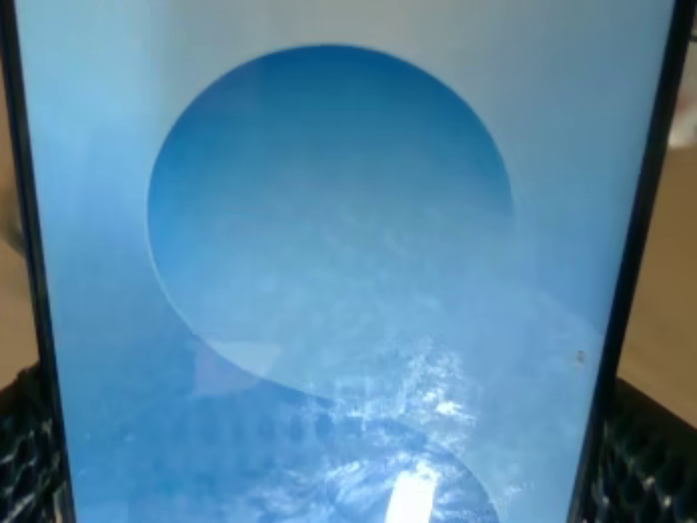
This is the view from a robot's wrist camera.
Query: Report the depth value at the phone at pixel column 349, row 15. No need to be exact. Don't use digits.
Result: Seven centimetres
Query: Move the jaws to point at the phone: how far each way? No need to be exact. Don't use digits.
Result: Right by zero centimetres, up by six centimetres
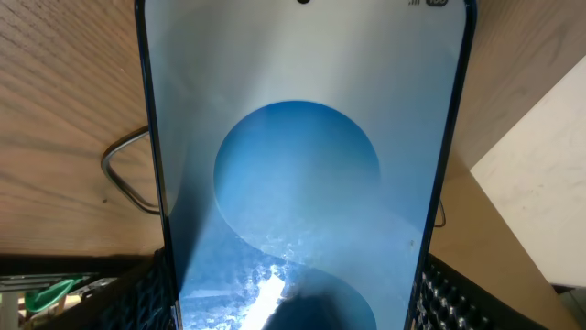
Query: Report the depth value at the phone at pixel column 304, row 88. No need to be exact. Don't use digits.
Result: Seven centimetres
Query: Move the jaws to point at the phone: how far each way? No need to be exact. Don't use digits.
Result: Right by zero centimetres, up by six centimetres
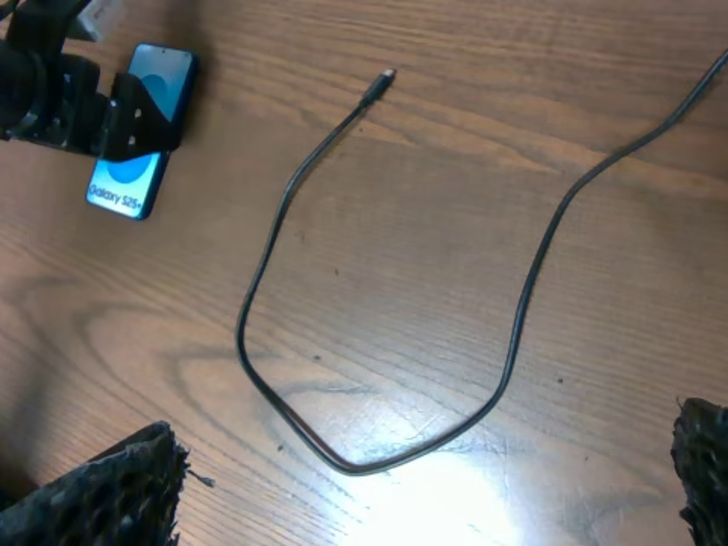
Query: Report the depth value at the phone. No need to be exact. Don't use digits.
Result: Forty-three centimetres
